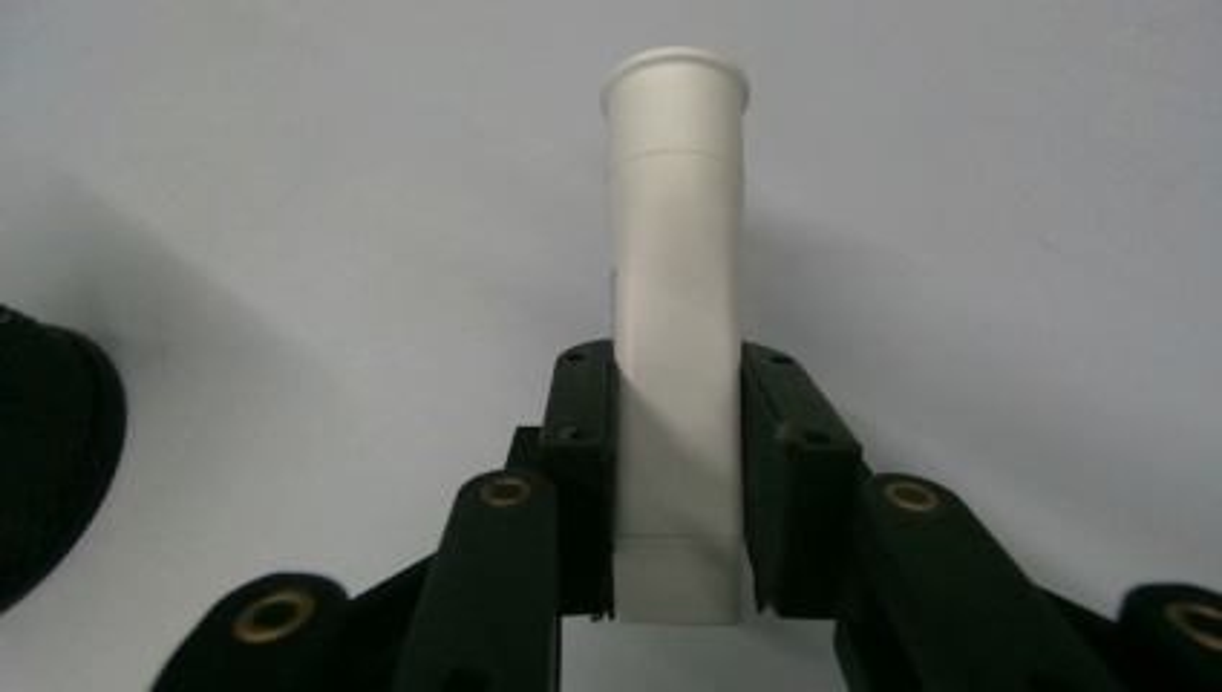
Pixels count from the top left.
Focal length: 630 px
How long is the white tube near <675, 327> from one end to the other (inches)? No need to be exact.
3
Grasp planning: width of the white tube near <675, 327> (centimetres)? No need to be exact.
2
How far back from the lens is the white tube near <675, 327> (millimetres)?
93
